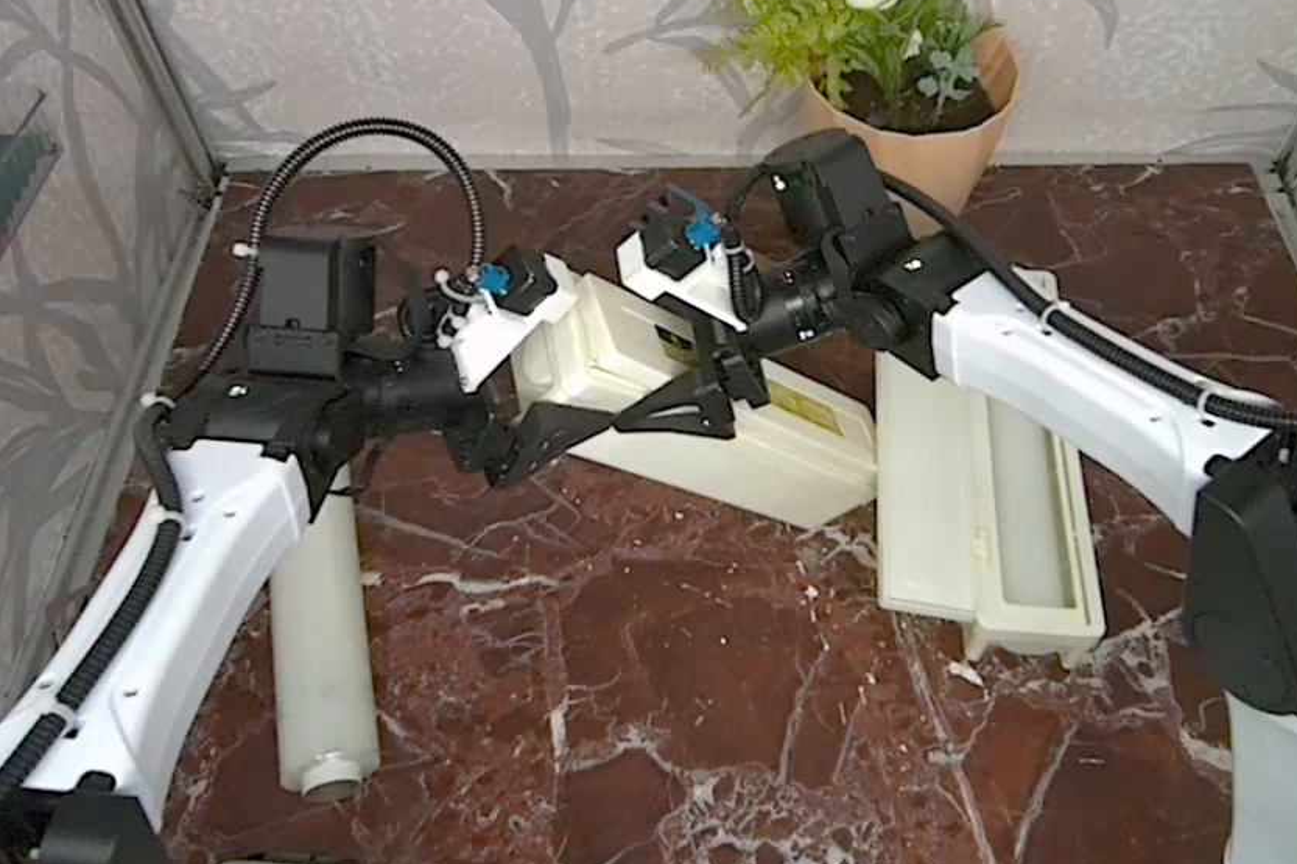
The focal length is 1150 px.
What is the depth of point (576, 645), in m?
0.903
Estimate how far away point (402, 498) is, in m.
0.980
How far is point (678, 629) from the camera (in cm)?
91.0
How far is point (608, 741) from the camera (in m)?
0.853
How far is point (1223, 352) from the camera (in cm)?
107.8
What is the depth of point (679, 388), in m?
0.727
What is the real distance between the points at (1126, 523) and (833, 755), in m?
0.322
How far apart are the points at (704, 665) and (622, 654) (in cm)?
6.5
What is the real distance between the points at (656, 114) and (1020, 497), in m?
0.562
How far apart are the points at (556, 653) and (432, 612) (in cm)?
10.8
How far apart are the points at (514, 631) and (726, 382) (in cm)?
32.7
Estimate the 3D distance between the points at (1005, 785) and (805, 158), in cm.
48.9
